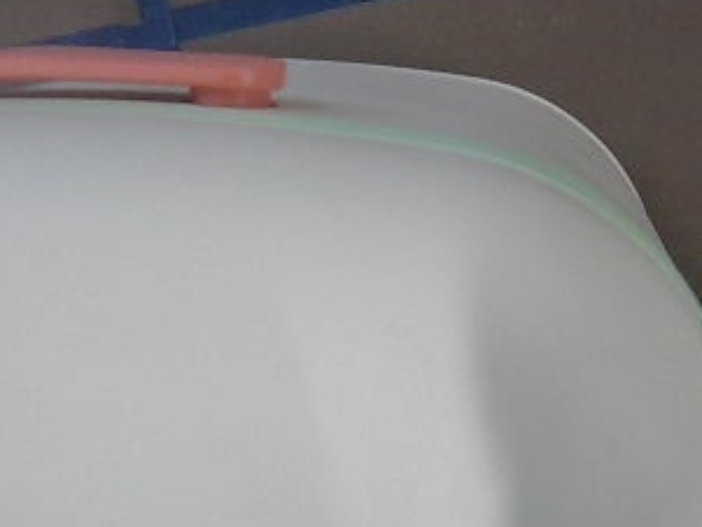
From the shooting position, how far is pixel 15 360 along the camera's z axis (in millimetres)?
163

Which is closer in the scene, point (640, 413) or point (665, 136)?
point (640, 413)

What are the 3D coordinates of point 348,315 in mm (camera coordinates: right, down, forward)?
(0, 8, 155)

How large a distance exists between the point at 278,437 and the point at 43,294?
0.132 ft

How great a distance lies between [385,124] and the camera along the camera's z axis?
0.174 m

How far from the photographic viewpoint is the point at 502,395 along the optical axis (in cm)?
15.4

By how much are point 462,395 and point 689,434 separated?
0.036 metres

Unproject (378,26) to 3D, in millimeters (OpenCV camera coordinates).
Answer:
(8, -70, 321)

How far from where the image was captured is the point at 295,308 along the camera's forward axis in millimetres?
156

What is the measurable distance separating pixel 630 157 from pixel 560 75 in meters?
0.032

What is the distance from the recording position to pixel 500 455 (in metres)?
0.155

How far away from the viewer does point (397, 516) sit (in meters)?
0.159

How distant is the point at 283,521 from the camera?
0.531ft

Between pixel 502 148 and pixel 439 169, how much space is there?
1.5 centimetres

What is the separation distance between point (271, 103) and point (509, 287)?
0.196ft

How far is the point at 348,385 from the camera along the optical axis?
0.156 m

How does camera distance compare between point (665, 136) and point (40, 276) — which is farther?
point (665, 136)

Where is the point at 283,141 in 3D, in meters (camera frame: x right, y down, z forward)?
(-0.010, -0.018, 0.165)

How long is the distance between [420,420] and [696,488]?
44mm

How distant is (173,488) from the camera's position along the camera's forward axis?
16.3 cm

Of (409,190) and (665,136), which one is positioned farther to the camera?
(665,136)
